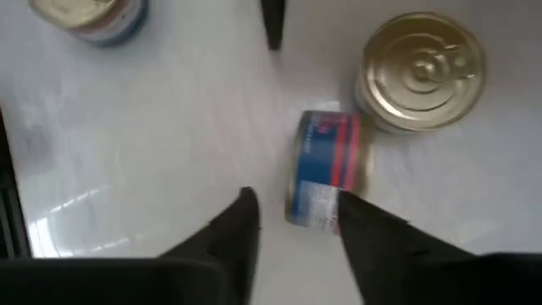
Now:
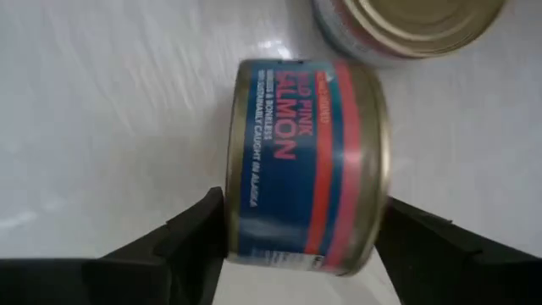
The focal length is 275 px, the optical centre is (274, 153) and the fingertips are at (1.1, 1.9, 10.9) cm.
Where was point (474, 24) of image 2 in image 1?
[457, 111]
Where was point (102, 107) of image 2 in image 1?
[223, 155]
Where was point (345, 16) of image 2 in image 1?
[366, 103]
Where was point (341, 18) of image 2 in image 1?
[365, 104]
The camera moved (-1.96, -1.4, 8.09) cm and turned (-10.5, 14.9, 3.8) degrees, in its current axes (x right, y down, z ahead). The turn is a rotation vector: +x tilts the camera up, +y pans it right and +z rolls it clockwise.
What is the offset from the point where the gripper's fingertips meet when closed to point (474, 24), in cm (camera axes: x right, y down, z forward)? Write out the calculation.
In image 1: (457, 111)
Lens distortion: small
Corrected for the turn = (457, 111) rotated by (10.5, -14.9, -3.8) degrees = (369, 57)
Disparity in x = 369 - 474 = -105 px
Pixels from centre = 369 - 274 = 95 px
Depth = (focal length * move right - pixels from centre * move ahead) / disparity = (275 * (-1.96) - 95 * 8.09) / (-105) = (-539 - 768.55) / (-105) = -1307.55 / (-105) = 12.5 cm
Right of the camera: about 9.2 cm
Down from the camera: about -6.0 cm
From the fingertips = (right, down, depth) - fingertips = (9.2, -6.0, 12.5) - (1.1, 1.9, 10.9) = (8.1, -7.9, 1.6) cm
Between the fingers? no
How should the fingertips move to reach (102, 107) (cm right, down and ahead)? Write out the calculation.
In image 1: (223, 155)
Lens distortion: small
Corrected for the turn = (223, 155) rotated by (10.5, -14.9, -3.8) degrees = (140, 108)
Disparity in x = 140 - 102 = 38 px
Pixels from centre = 140 - 274 = -134 px
Depth = (focal length * move right - pixels from centre * move ahead) / disparity = (275 * (-1.96) - (-134) * 8.09) / 38 = (-539 - (-1084.06)) / 38 = 545.06 / 38 = 14.3 cm
Right of the camera = (x - centre x) * depth / focal length = (102 - 274) * 14.3 / 275 = -8.9 cm
Down from the camera = (y - centre y) * depth / focal length = (107 - 153) * 14.3 / 275 = -2.4 cm
From the fingertips = (right, down, depth) - fingertips = (-8.9, -2.4, 14.3) - (1.1, 1.9, 10.9) = (-10.0, -4.3, 3.4) cm
Between the fingers? no
